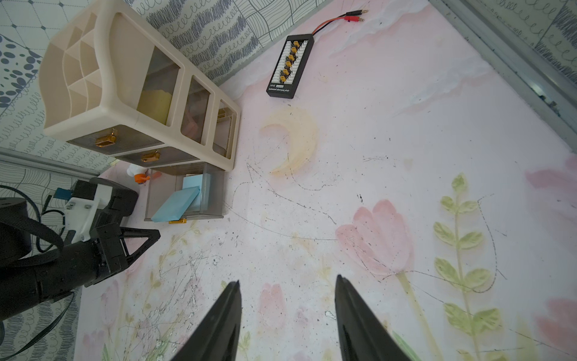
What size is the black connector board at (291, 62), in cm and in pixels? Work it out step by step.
True span ≈ 14.7 cm
Edges: (278, 97), (302, 34)
Span in the image = sqrt((302 - 278)^2 + (97 - 34)^2) = 67 px
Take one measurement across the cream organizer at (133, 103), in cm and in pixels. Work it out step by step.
True span ≈ 23.4 cm
Edges: (123, 159), (162, 36)
Span in the image = sqrt((162 - 123)^2 + (159 - 36)^2) = 129 px
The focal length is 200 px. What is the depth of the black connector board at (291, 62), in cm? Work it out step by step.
Depth = focal length * true span / span in the image = 200 * 14.7 / 67 = 43.9 cm
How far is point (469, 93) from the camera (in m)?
0.305
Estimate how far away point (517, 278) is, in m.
0.236
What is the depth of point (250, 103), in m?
0.506
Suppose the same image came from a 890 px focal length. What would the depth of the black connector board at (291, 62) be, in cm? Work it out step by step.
Depth = focal length * true span / span in the image = 890 * 14.7 / 67 = 195.3 cm
